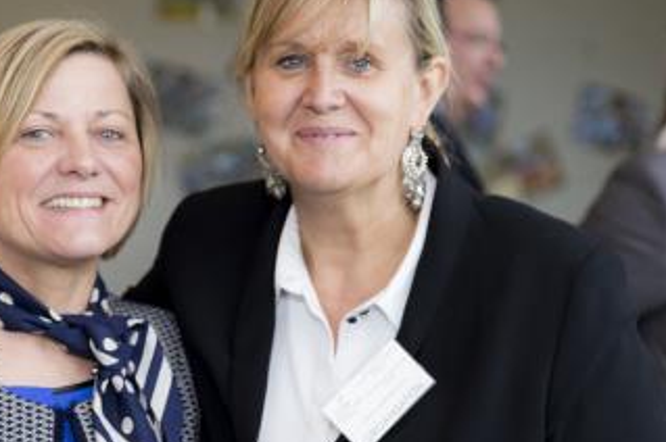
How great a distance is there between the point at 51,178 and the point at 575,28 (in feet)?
19.1

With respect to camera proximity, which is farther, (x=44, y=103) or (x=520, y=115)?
(x=520, y=115)

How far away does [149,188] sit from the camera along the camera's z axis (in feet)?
6.19

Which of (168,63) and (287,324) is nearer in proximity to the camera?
(287,324)

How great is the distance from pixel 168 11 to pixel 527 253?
5.18 metres

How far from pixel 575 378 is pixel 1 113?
67 centimetres

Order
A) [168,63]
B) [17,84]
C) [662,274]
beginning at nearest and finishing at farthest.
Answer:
1. [17,84]
2. [662,274]
3. [168,63]

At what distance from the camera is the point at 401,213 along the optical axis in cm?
187

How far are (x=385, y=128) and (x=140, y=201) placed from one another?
0.97ft

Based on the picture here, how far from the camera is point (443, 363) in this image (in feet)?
5.78

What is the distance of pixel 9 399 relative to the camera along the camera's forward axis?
1681mm

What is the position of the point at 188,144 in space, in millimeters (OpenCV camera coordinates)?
(-611, -323, 6858)

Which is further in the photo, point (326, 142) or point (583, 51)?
point (583, 51)

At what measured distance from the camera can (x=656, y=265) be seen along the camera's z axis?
8.73 feet

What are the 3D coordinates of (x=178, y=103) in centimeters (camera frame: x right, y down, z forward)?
(-65, -50, 685)

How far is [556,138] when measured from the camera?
731cm

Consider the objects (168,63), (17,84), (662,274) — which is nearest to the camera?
(17,84)

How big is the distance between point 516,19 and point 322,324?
18.2ft

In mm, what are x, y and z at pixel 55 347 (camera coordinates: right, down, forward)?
(-304, 138, 1761)

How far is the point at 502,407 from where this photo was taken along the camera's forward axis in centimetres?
173

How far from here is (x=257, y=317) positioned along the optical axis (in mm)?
1842

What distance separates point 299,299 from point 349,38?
12.0 inches

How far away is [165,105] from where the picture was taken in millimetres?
6806
